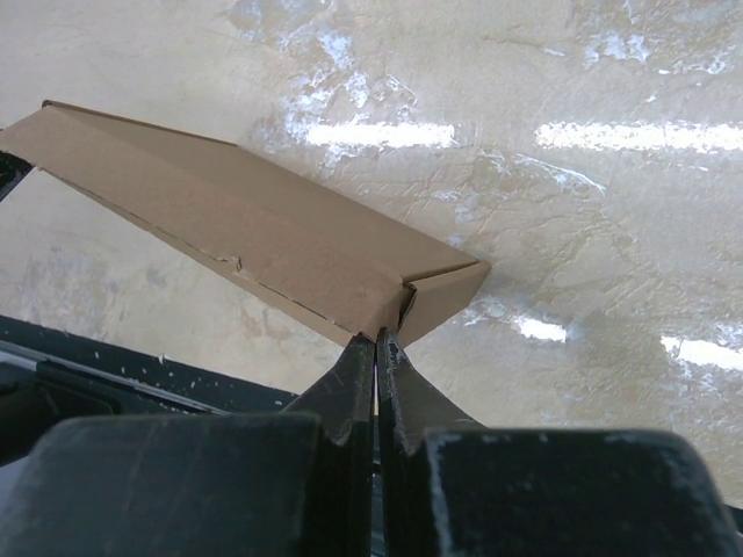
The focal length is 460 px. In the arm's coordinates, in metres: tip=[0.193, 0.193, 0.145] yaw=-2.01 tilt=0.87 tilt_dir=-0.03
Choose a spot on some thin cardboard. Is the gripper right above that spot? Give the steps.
Thin cardboard: at (339, 266)
Spot straight below the gripper: (418, 321)
Offset right in the picture ≈ -0.019 m
Offset up in the picture ≈ 0.023 m
Picture right, in the arm's axes = (cos(yaw), sin(yaw)) = (cos(-2.01), sin(-2.01)) = (-0.425, -0.905)
Picture up, in the arm's axes = (-sin(yaw), cos(yaw)) = (0.905, -0.425)
Move = offset right × picture right + offset up × picture up = -0.019 × (-0.425, -0.905) + 0.023 × (0.905, -0.425) = (0.029, 0.007) m
New position = tip + move = (0.193, 0.193) + (0.029, 0.007) = (0.222, 0.200) m
Distance to move = √(0.029² + 0.007²) = 0.030 m
Lined up (within 0.02 m)? 0.030 ≥ 0.02, so no
